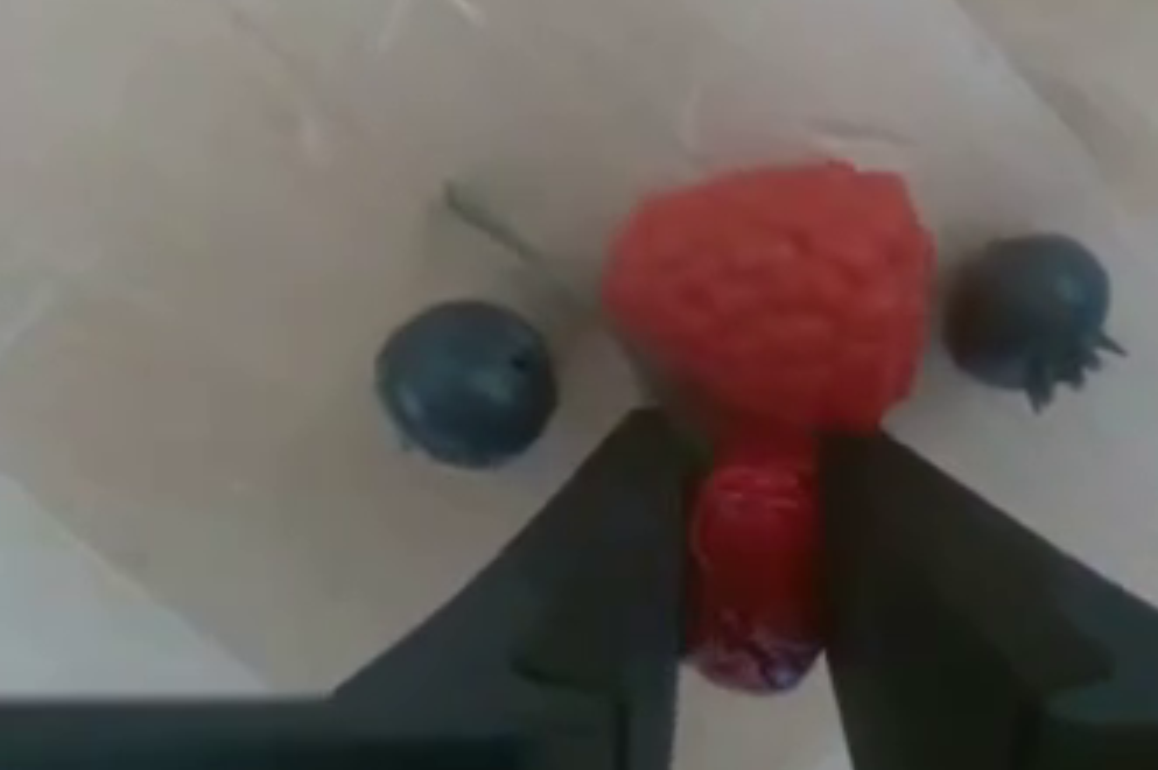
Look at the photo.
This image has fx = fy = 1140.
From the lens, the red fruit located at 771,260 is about 3.6 inches away.
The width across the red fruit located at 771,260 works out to 1.1 inches.
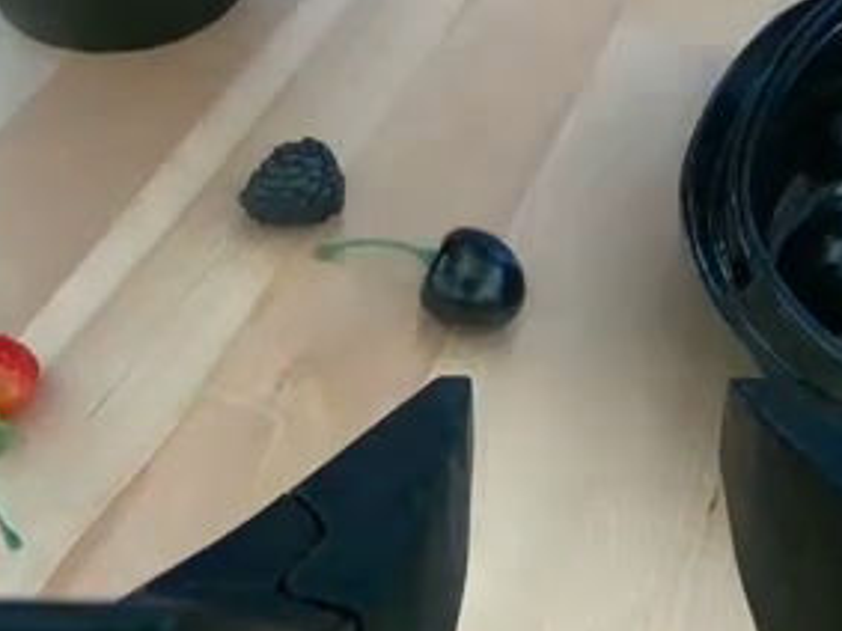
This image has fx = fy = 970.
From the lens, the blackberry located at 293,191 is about 9.8 inches away.
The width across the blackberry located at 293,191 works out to 1.0 inches.
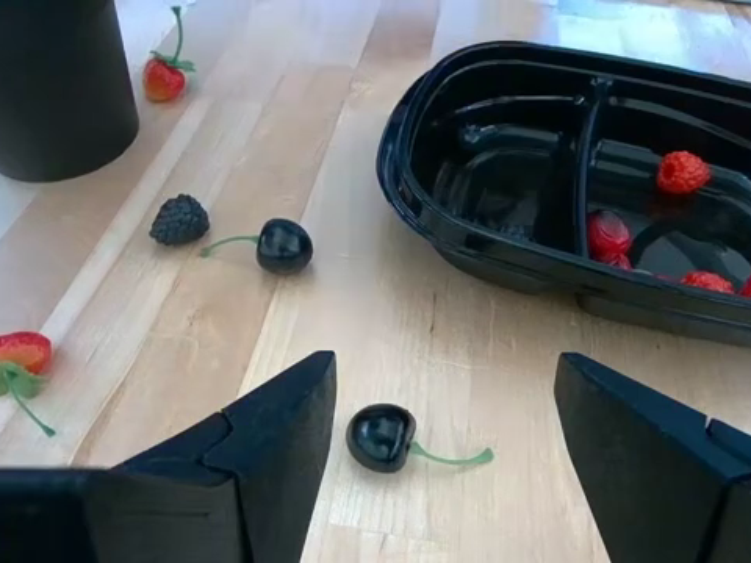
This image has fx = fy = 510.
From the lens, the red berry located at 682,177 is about 10.7 inches away.
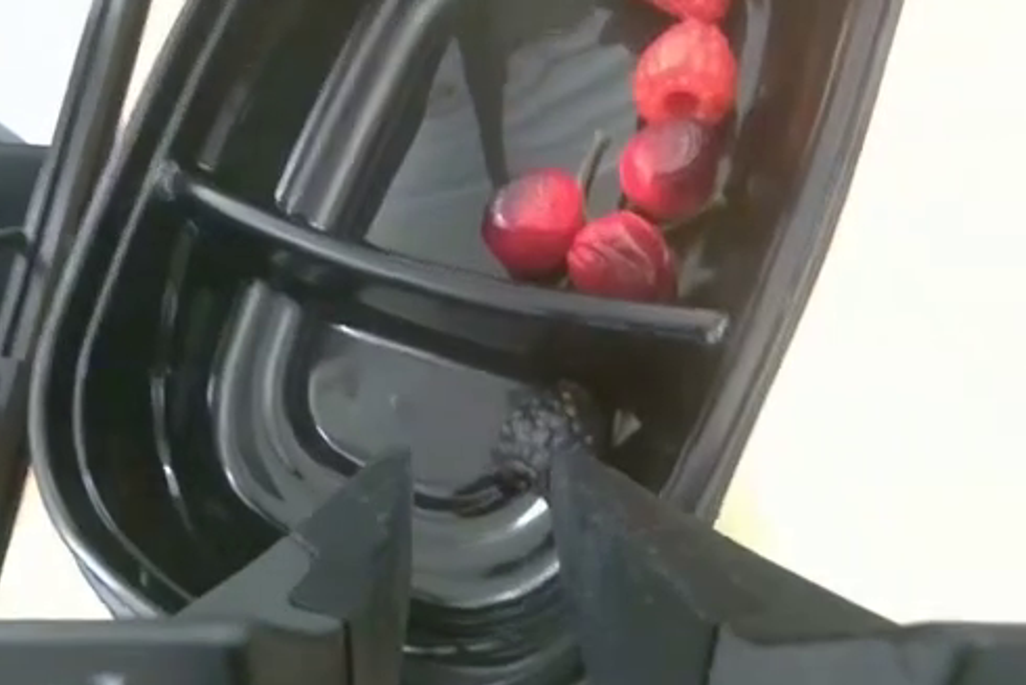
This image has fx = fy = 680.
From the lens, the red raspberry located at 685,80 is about 6.2 inches away.
